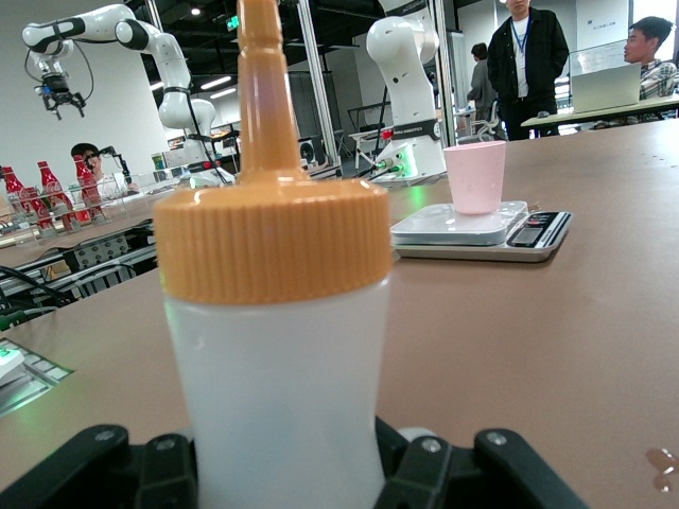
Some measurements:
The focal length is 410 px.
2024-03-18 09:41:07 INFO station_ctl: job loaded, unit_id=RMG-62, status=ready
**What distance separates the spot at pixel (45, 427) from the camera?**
0.315m.

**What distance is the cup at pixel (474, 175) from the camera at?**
0.495m.

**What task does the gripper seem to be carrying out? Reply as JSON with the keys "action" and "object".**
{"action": "grasping", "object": "squeeze bottle with an orange nozzle cap"}

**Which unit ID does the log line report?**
RMG-62

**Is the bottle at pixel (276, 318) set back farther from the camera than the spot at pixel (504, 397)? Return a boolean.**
False

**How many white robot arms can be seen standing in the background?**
Two

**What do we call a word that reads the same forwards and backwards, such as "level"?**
A word that reads the same in both directions is called a palindrome.

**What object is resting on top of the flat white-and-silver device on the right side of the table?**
A pink cup

